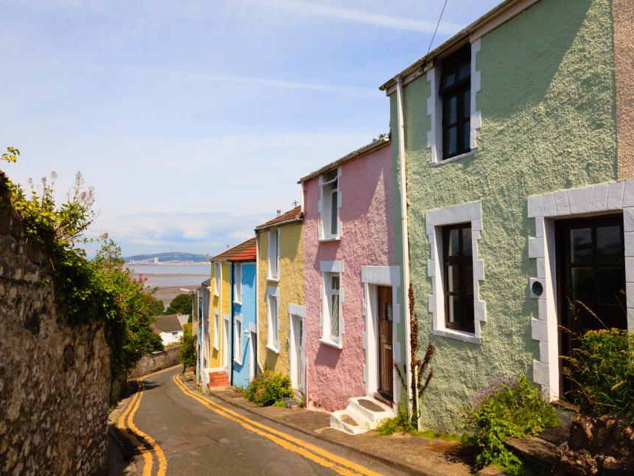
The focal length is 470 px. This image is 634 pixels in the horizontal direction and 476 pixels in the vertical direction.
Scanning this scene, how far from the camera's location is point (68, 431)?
6013mm

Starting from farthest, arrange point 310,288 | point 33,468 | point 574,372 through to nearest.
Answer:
1. point 310,288
2. point 574,372
3. point 33,468

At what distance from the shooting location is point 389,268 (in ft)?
30.8

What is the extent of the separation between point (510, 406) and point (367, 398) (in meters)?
4.44

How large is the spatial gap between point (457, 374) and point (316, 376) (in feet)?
20.2

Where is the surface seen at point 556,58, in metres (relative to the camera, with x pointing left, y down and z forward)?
(-3.03, -2.27, 5.87)

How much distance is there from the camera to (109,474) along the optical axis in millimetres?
7604

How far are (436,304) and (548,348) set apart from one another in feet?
7.45

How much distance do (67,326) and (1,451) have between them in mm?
1972

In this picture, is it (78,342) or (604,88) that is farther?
(78,342)

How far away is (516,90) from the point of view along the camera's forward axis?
6417 millimetres

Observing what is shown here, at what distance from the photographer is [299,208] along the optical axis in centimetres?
1641

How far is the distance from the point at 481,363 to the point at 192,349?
34.7 meters

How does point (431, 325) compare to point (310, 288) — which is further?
point (310, 288)

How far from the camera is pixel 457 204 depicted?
748cm

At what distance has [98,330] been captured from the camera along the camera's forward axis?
24.0 feet

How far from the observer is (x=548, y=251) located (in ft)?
19.6

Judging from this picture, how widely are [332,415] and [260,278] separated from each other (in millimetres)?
8723

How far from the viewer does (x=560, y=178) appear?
579 centimetres

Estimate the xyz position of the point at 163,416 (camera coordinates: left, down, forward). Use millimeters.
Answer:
(4894, 5727, 15206)

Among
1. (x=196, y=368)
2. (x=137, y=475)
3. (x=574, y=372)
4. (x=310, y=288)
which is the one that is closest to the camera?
(x=574, y=372)

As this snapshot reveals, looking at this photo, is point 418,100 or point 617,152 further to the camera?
point 418,100

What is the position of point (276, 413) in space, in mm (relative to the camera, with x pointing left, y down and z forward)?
(1110, 4787, 12896)
